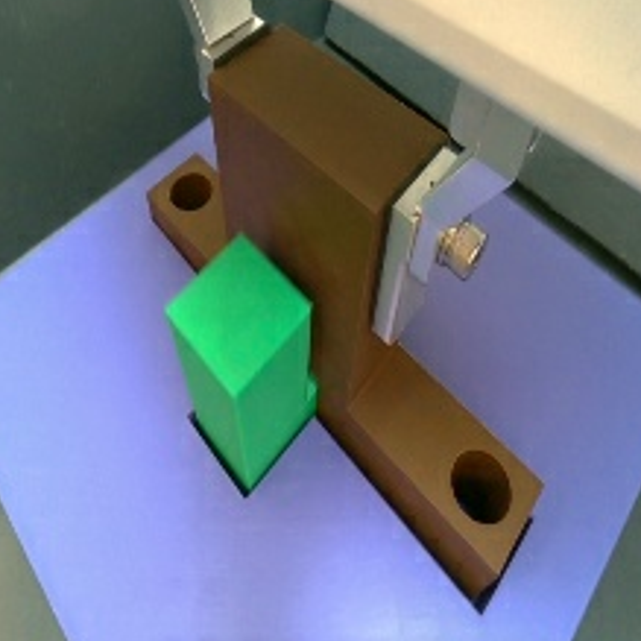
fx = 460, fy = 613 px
Does the camera see the spot at (537, 411) from a shorter distance than the spot at (417, 466)? Answer yes or no.
Answer: No.
Which one is more distant from the lens: the spot at (36, 452) or the spot at (537, 209)?
Answer: the spot at (537, 209)
More than 15 inches between the camera and the spot at (566, 522)? Answer yes or no.
Answer: No.
How far does the spot at (449, 443) lie from the point of view of this shot? No need to be exact.
Answer: I'd say 6 inches.
is the spot at (381, 463) further away than 10 inches from cam
Answer yes or no.
Answer: No.
